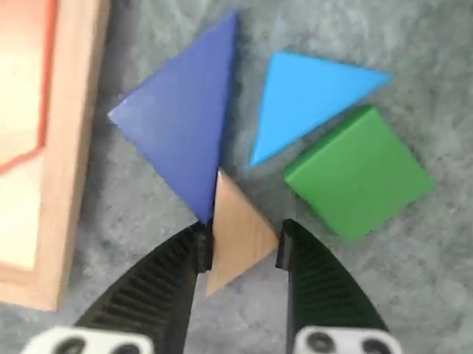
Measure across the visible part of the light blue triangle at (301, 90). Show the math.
Physical size ≈ 2.5 cm
Edge pixels: (277, 52), (322, 123)
Size in the image = sqrt((322 - 277)^2 + (123 - 52)^2) = 84 px
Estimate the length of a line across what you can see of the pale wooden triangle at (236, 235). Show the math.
Physical size ≈ 2.3 cm
Edge pixels: (213, 233), (277, 241)
Size in the image = sqrt((277 - 213)^2 + (241 - 233)^2) = 64 px
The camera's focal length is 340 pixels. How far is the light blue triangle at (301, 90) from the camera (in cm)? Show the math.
Distance = focal length * physical size / size in the image = 340 * 2.5 / 84 = 10.1 cm
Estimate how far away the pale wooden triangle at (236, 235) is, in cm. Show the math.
Distance = focal length * physical size / size in the image = 340 * 2.3 / 64 = 12.2 cm
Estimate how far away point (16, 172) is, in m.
0.111
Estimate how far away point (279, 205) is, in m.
0.121
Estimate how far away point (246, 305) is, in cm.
13.8
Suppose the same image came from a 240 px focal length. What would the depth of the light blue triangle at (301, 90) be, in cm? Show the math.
Distance = focal length * physical size / size in the image = 240 * 2.5 / 84 = 7.1 cm
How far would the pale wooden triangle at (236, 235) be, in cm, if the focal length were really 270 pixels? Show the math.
Distance = focal length * physical size / size in the image = 270 * 2.3 / 64 = 9.7 cm
